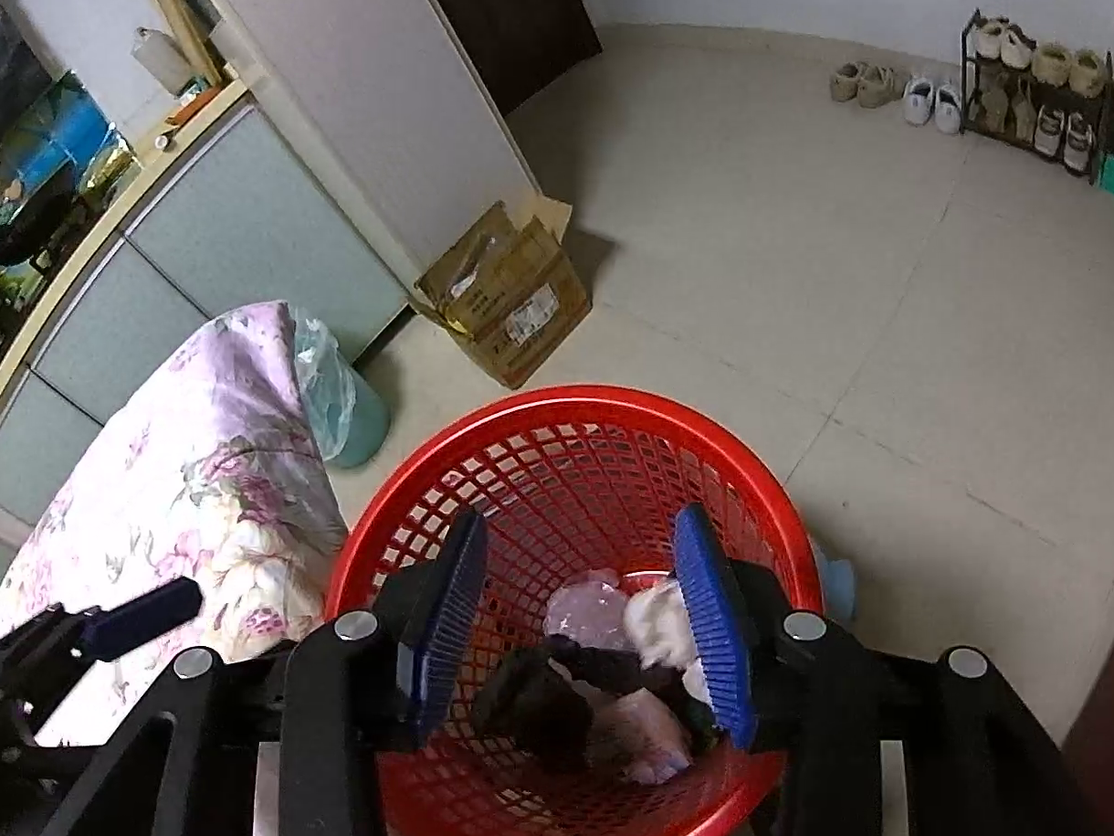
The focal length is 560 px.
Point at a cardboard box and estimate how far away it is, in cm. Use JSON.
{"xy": [507, 293], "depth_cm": 105.3}
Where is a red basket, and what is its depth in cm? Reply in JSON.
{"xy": [578, 479], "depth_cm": 28.2}
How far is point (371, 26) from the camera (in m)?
0.77
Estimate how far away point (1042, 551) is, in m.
0.61
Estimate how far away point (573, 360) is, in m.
1.16
